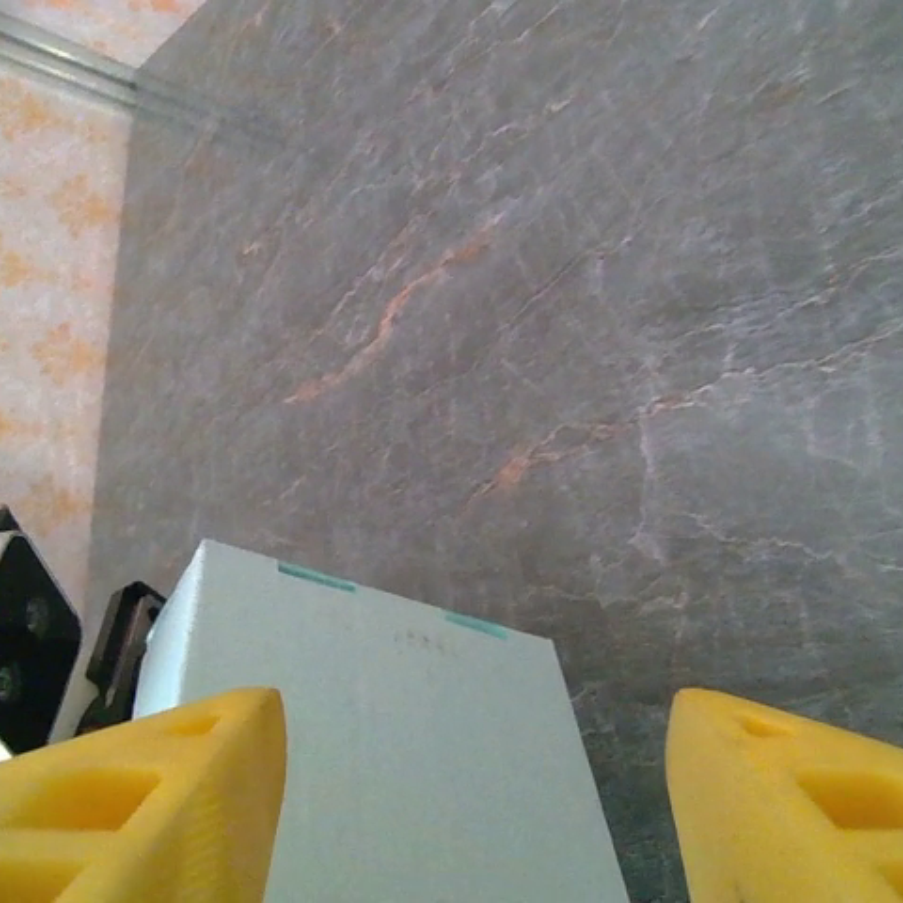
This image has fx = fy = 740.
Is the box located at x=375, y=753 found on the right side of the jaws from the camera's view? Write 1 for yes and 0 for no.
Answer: 0
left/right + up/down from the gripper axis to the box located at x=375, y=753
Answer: 2.1 centimetres left, then 4.9 centimetres down.
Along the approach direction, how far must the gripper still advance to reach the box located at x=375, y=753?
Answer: 3.8 centimetres forward.
